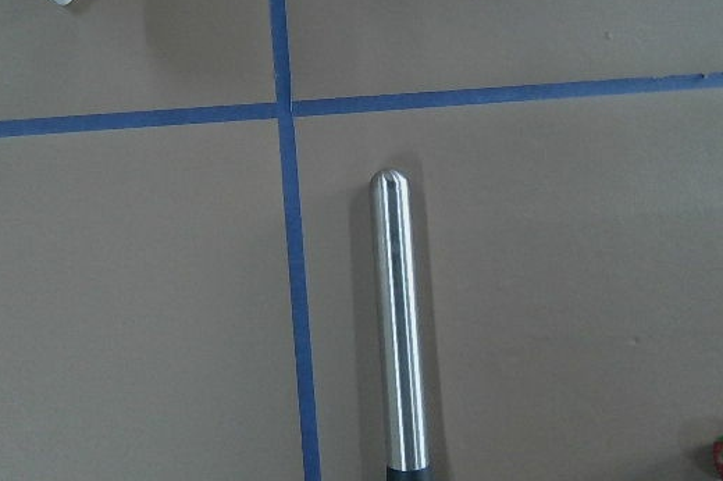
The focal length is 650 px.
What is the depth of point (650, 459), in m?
0.398
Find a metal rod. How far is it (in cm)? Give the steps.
Pixel: (390, 189)
Endpoints: (386, 170), (409, 471)
Span in pixels = √((409 − 386)² + (471 − 170)²) = 302 px
Actual span ≈ 17.4 cm
Depth = focal length × actual span / span in pixels = 650 × 17.4 / 302 = 37.5 cm
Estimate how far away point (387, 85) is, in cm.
39.7
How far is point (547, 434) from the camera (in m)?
0.395
